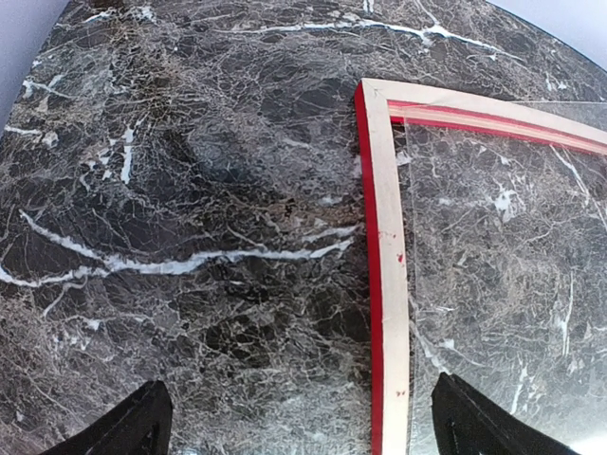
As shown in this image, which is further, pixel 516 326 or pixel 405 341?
pixel 516 326

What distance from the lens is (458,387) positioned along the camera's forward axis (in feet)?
0.256

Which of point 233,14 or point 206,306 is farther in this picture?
point 233,14

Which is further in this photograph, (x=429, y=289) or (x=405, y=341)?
(x=429, y=289)

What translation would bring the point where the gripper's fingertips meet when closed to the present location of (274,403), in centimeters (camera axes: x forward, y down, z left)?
(7.5, 4.6, 1.4)

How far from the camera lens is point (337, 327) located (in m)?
0.180

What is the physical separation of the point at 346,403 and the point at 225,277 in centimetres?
10.3

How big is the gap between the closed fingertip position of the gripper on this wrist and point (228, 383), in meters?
0.092

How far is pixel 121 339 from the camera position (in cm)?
16.6

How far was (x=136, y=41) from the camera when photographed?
0.669 ft

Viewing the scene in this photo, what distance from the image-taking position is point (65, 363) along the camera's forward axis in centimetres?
15.8

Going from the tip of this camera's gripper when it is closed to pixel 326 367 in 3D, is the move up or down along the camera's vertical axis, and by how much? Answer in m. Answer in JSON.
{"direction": "down", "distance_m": 0.025}

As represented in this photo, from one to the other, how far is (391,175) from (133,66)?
0.197m

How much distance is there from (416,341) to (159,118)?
21.6 centimetres

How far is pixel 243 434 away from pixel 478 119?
0.262 metres

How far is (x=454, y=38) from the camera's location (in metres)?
0.235

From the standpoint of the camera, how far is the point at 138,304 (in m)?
0.171

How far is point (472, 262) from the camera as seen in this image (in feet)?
0.641

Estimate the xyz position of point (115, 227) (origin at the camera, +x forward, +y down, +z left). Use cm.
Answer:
(17.8, 0.0, 11.0)

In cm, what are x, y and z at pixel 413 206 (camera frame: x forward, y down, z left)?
(19.9, -1.4, -7.6)

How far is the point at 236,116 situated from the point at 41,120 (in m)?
0.156

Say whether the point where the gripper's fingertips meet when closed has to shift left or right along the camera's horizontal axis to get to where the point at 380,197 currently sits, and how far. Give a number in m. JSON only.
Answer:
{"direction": "right", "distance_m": 0.044}

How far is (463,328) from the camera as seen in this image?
0.186m

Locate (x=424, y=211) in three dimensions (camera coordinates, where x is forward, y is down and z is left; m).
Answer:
(0.198, -0.011, -0.083)

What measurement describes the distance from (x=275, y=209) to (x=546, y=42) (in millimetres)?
380
